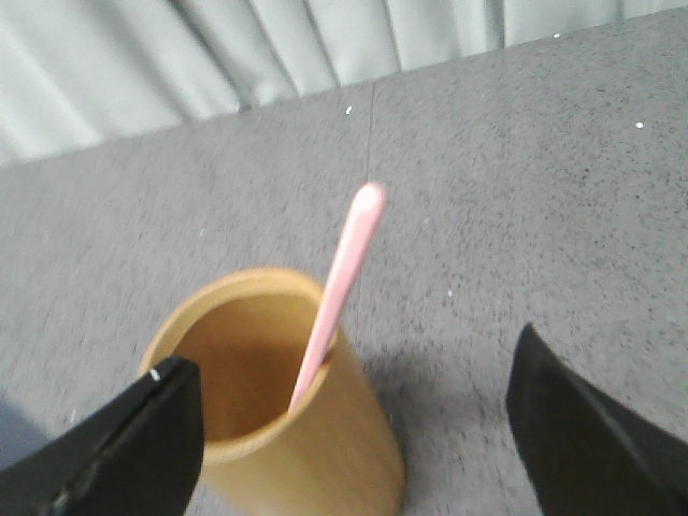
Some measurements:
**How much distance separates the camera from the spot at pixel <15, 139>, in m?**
I'd say 0.686m.

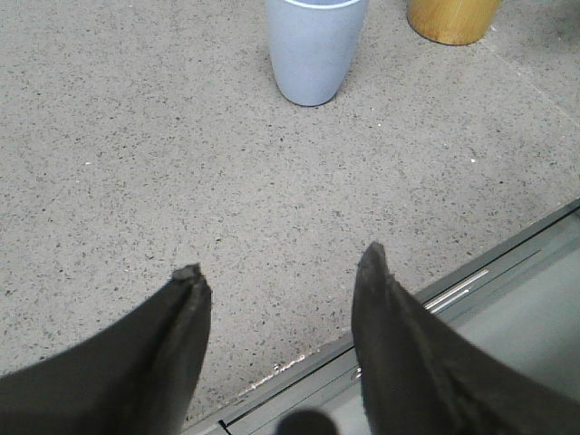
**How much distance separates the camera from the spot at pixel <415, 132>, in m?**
I'd say 0.378m.

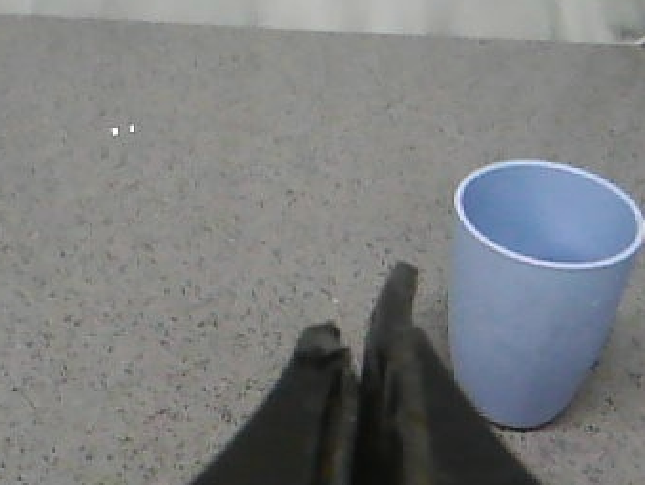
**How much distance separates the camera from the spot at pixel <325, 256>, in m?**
I'd say 0.530m.

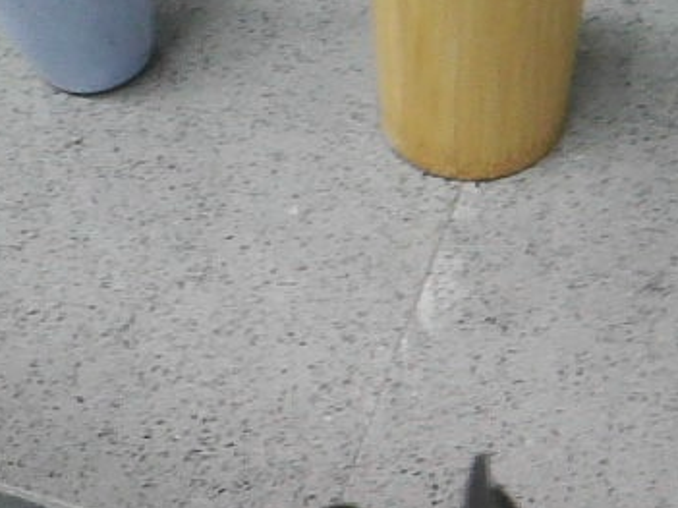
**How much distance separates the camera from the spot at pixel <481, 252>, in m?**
I'd say 0.371m.

